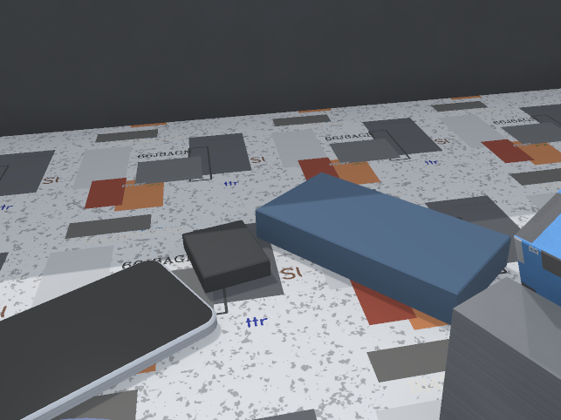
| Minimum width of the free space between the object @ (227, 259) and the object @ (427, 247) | 7 millimetres |
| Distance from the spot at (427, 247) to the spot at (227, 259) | 118 millimetres |
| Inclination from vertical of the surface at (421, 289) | 0 degrees |
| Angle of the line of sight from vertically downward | 60 degrees |
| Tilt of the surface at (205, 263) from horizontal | 0 degrees |
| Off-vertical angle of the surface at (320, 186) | 90 degrees |
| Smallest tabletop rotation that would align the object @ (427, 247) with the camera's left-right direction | 42 degrees |
